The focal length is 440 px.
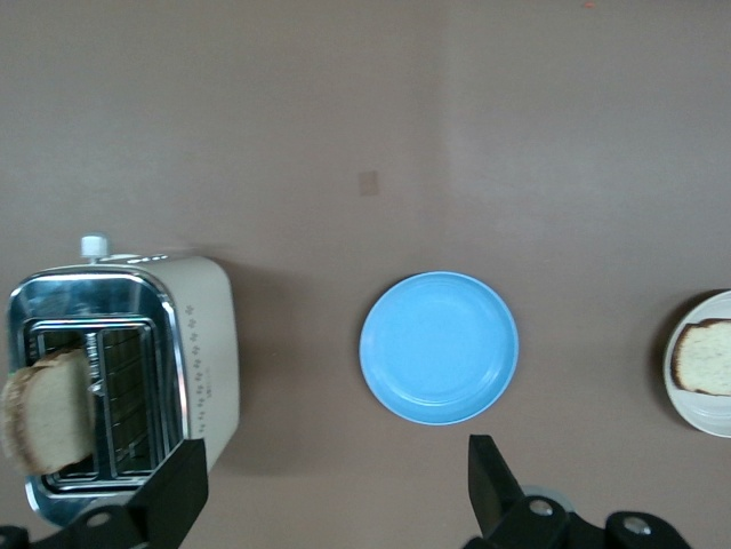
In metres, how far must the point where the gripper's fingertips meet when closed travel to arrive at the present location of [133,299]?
0.295

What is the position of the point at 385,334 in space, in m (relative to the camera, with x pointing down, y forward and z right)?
(0.070, 0.567, 0.021)

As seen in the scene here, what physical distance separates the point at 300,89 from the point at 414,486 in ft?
1.763

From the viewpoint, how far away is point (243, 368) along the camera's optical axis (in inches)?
22.79

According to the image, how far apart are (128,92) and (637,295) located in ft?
2.271

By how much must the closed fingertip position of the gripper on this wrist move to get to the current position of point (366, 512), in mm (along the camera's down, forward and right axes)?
(259, 442, 6)

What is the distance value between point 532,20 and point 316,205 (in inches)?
13.57

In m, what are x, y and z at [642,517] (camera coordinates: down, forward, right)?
(0.053, 0.097, 0.061)

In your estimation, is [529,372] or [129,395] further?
[529,372]

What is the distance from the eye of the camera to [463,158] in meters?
0.550

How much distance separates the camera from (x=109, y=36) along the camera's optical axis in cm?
52.7

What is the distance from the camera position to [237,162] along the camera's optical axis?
54.7 centimetres

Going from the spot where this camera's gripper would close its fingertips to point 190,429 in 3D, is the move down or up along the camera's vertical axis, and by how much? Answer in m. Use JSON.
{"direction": "down", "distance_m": 0.077}

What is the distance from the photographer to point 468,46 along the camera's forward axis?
0.534m

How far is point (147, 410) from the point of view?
404 millimetres

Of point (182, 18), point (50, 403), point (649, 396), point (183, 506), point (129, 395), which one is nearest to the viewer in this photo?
point (183, 506)

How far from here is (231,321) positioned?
54.2 centimetres

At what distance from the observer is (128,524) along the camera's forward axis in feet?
0.333

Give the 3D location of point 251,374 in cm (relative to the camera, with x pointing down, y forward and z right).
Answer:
(12.5, 58.0, -15.4)

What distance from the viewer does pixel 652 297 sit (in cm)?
57.4

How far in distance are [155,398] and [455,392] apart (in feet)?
1.169

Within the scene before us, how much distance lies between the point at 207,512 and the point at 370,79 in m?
0.610

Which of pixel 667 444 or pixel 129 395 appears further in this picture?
pixel 667 444

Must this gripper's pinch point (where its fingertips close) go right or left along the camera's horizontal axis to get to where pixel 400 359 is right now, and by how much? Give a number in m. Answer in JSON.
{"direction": "right", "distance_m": 0.051}

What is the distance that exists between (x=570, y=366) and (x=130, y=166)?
0.620 meters

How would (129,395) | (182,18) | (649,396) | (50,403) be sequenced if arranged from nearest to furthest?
(50,403)
(129,395)
(182,18)
(649,396)

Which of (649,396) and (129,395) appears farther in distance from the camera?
(649,396)
